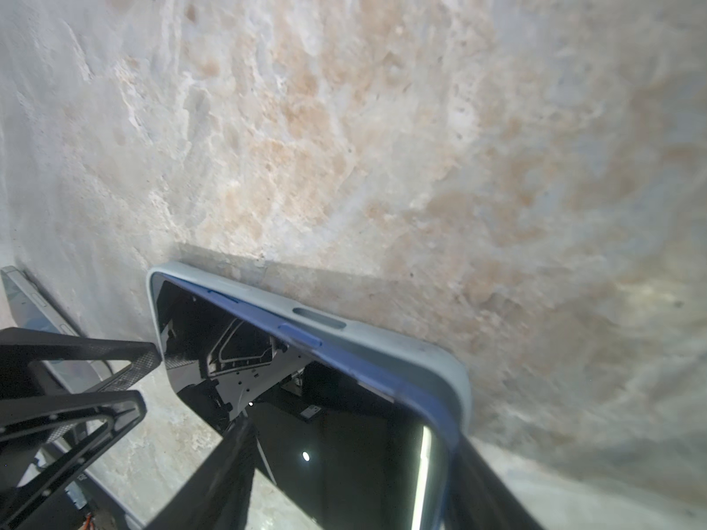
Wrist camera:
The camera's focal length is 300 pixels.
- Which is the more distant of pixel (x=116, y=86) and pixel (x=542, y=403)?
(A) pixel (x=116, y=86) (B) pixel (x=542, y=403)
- (A) pixel (x=116, y=86)
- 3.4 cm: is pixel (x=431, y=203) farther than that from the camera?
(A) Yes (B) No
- (A) Yes
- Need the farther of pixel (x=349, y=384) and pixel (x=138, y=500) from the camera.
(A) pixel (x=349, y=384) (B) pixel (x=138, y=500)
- (B) pixel (x=138, y=500)
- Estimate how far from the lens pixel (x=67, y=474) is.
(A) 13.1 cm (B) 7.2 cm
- (A) 13.1 cm
